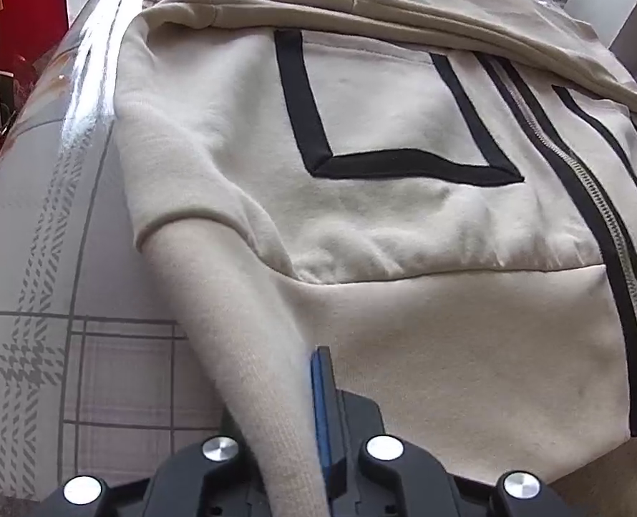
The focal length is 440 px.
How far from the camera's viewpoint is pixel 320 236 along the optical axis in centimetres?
15.7

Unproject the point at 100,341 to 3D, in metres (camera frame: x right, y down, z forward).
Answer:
(-0.070, 0.027, 0.128)

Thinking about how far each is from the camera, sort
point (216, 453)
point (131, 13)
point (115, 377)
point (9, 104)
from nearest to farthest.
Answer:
point (216, 453), point (115, 377), point (131, 13), point (9, 104)

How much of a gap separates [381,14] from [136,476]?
0.977 feet

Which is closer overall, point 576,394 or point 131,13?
point 576,394

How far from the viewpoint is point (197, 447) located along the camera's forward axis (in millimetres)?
79

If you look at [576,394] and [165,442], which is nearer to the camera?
[165,442]

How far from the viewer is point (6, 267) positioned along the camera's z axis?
0.428ft

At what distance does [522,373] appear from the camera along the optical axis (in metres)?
0.150

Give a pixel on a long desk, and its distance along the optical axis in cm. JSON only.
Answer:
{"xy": [35, 350], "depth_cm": 11.9}

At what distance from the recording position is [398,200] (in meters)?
0.178

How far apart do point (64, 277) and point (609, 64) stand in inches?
20.48

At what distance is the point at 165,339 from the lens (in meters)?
0.134

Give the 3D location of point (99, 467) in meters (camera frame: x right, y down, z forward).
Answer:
(-0.063, 0.062, 0.107)

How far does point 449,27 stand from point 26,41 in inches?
40.97

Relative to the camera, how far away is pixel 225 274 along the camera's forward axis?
11.1 centimetres

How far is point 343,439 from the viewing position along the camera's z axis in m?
0.085

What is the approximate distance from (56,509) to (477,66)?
0.331m

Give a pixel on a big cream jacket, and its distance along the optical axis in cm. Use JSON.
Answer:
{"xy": [400, 149], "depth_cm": 19.6}
